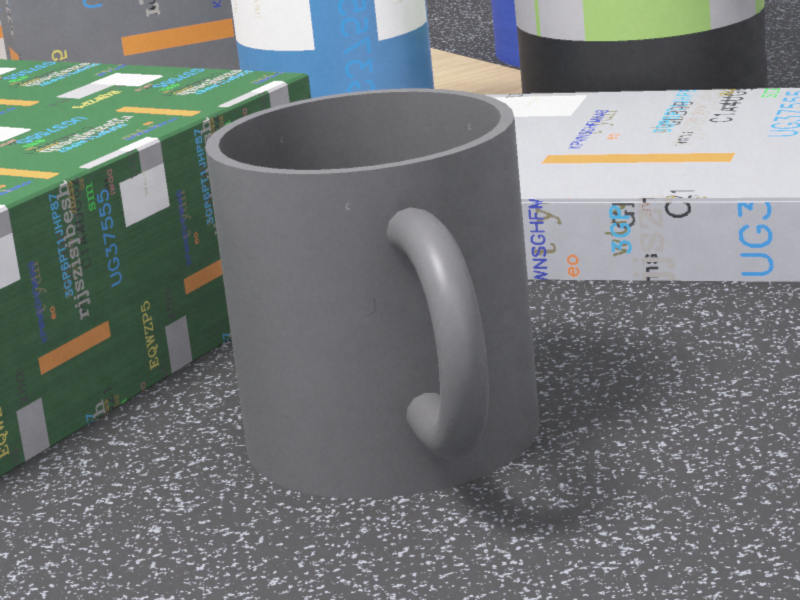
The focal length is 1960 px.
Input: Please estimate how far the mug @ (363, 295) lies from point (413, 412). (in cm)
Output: 2.8 centimetres
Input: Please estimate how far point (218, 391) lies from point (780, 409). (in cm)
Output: 14.4 centimetres
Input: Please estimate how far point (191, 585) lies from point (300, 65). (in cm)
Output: 27.1 centimetres
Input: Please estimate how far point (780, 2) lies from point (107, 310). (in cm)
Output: 47.4 centimetres
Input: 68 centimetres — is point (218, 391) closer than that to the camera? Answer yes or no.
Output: yes
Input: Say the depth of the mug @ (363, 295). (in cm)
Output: 42.0 centimetres
